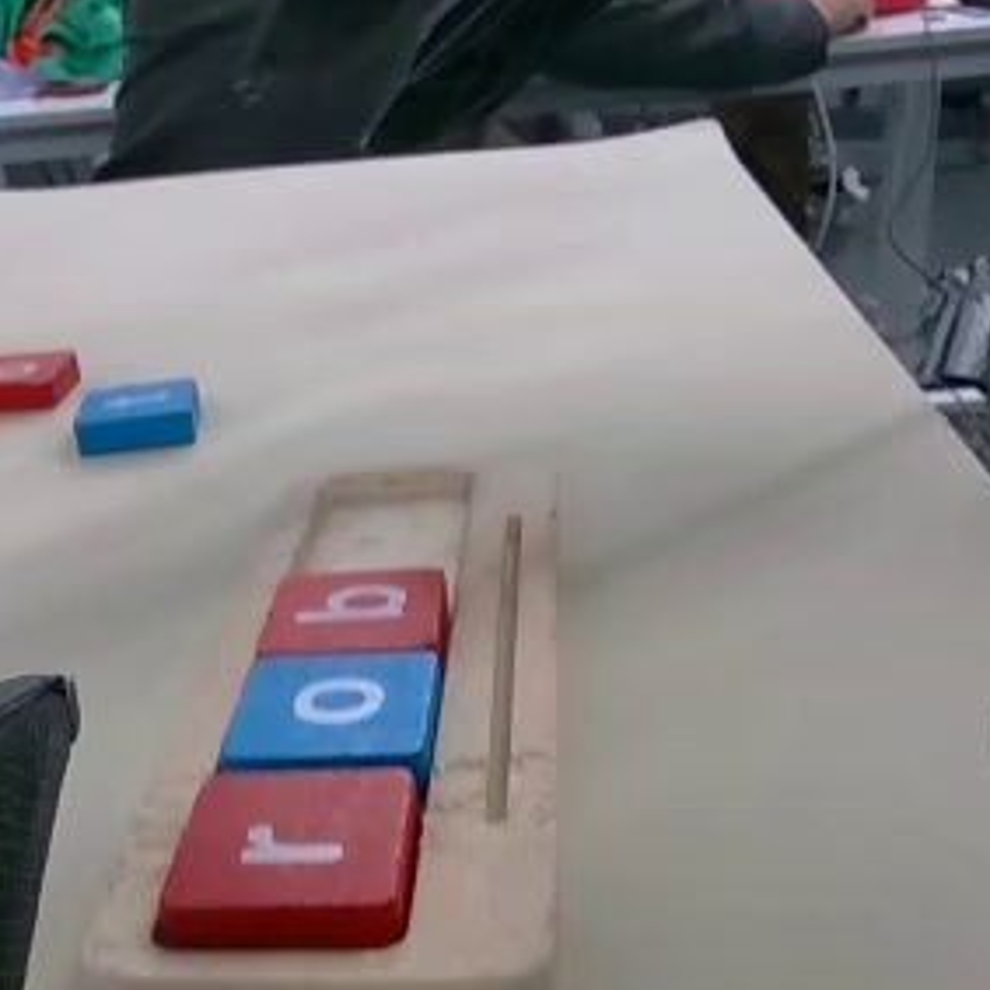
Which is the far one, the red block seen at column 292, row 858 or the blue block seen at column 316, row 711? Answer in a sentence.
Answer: Between the red block seen at column 292, row 858 and the blue block seen at column 316, row 711, the object deeper in the scene is the blue block.
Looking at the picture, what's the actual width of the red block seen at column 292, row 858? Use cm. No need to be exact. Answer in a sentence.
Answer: The red block seen at column 292, row 858 is approximately 3 centimeters in width.
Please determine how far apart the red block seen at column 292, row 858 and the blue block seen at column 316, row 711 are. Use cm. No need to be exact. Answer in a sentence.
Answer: The distance from the red block seen at column 292, row 858 to the blue block seen at column 316, row 711 is 4 centimeters.
